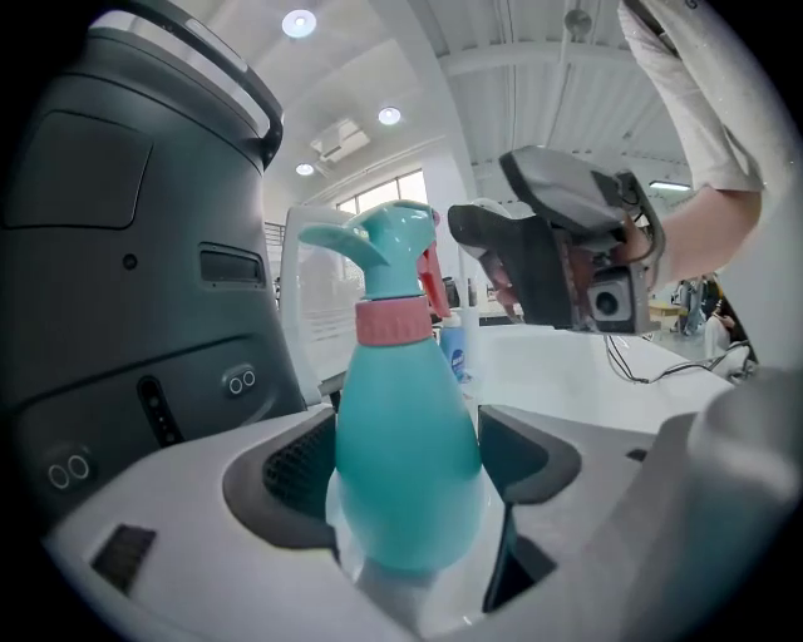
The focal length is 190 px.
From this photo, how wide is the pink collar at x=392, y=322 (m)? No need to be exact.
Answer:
0.02 m
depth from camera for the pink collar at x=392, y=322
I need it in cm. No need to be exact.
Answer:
8 cm
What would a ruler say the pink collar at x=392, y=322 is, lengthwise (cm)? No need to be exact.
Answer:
3 cm
